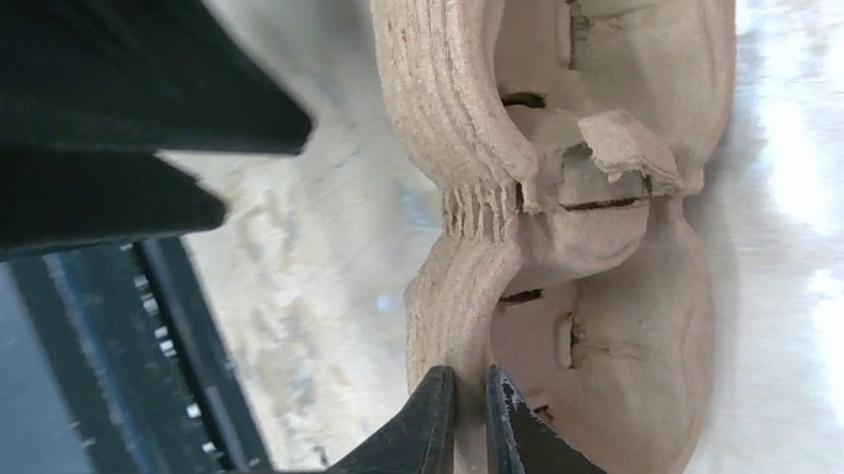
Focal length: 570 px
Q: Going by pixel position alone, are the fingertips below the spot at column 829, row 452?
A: No.
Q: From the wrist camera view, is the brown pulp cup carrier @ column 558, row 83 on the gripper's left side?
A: No.
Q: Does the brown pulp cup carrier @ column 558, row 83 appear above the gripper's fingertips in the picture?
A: Yes.
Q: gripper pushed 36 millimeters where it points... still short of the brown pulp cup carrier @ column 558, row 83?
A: Yes.
